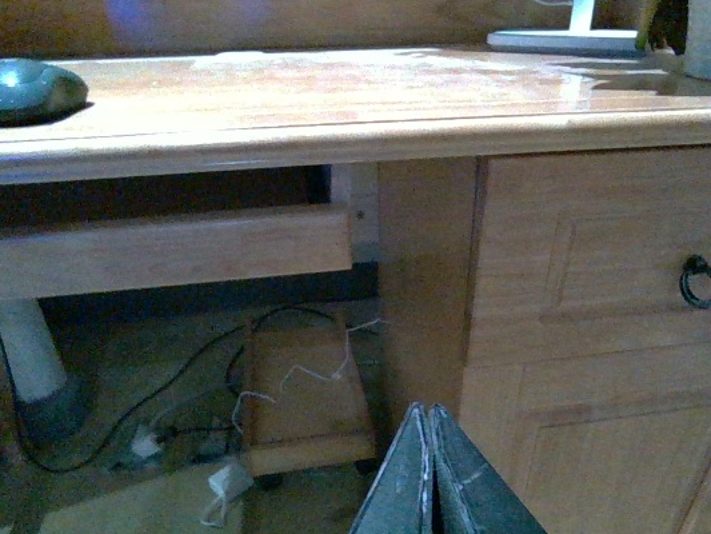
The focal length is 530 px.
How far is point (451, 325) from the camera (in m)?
0.528
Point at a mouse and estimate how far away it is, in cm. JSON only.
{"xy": [23, 88], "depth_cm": 35.3}
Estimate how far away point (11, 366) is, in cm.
112.3
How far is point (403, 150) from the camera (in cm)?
36.1
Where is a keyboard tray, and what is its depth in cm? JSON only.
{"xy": [154, 252], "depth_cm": 36.8}
